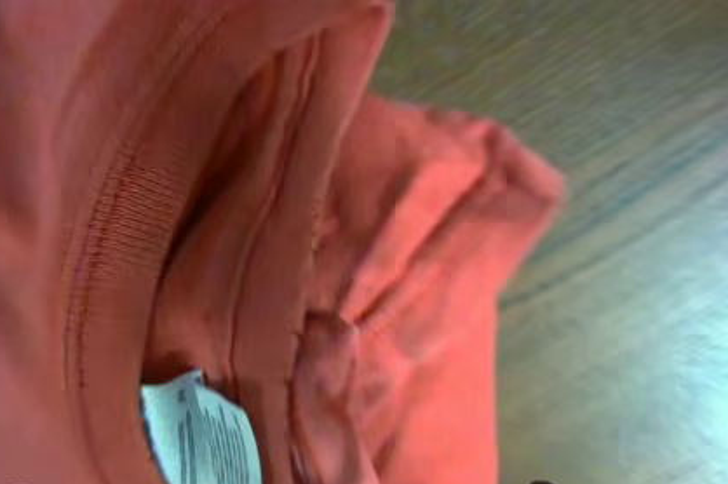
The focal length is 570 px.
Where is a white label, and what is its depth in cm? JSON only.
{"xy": [201, 432], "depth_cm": 18.6}
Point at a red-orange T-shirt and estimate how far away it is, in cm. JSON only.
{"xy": [80, 197], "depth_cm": 17.4}
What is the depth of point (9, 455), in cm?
18.7
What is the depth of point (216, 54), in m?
0.169
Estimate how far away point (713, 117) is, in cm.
16.1
